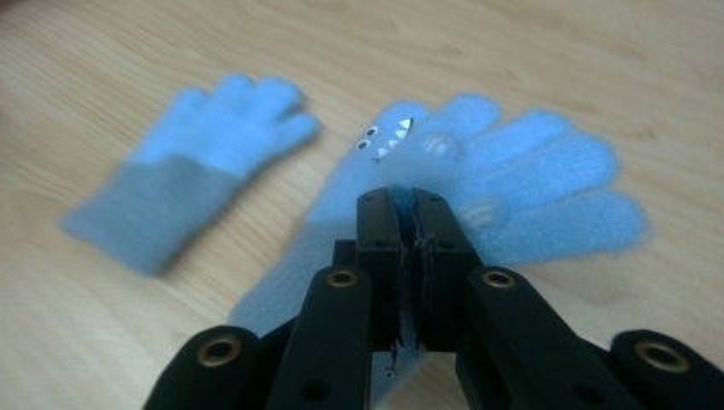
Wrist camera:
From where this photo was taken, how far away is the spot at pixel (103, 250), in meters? 0.182 m
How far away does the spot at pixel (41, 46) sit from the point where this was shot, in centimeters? 25.5 cm
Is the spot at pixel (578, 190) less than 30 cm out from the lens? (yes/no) yes
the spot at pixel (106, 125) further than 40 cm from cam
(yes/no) no
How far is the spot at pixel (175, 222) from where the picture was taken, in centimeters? 17.6 cm
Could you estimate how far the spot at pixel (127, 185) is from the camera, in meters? 0.182 m
